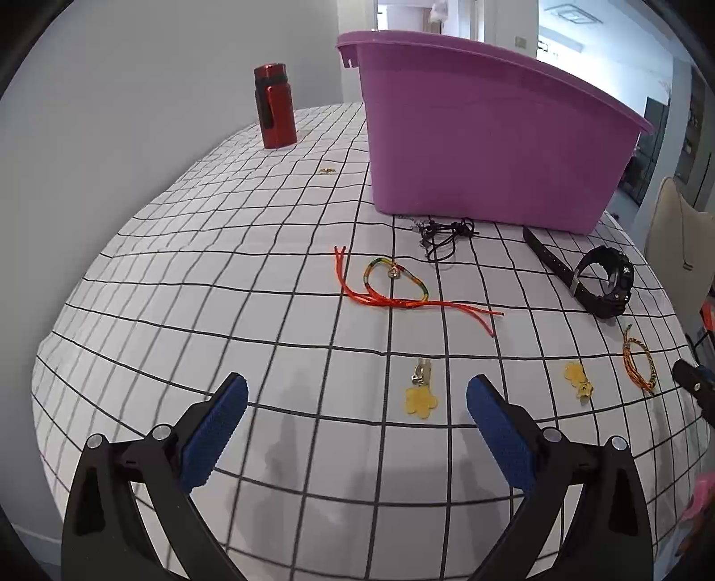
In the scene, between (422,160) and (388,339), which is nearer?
(388,339)

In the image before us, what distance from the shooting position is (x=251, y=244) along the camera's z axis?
0.26m

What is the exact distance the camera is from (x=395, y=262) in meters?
0.23

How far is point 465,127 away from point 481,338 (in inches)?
6.87

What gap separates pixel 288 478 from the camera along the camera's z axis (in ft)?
0.41

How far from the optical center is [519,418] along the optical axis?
75 millimetres

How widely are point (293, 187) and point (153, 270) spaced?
209 mm

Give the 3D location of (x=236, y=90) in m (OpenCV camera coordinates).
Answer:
(-0.341, -0.586, 0.553)

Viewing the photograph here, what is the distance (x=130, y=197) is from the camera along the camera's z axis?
1.119 feet

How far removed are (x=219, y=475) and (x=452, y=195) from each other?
0.990ft

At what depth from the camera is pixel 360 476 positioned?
12.5 cm

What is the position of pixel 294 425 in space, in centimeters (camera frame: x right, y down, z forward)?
(-3.7, 7.4, 14.5)

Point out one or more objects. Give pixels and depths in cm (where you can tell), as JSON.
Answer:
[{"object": "purple tub", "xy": [483, 147], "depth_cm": 20.2}, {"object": "red-cord bracelet", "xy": [396, 284]}, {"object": "black cord necklace", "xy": [445, 234]}, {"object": "red bottle", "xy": [274, 105], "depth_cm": 42.0}, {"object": "black watch", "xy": [603, 281]}, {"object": "white checked tablecloth", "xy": [224, 277], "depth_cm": 23.0}]

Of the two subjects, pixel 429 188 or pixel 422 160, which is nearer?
pixel 422 160

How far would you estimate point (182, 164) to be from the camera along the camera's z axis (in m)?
0.46

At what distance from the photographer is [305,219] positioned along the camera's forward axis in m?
0.28

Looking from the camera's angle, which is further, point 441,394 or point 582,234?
point 582,234

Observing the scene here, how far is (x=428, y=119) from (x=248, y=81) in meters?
0.76
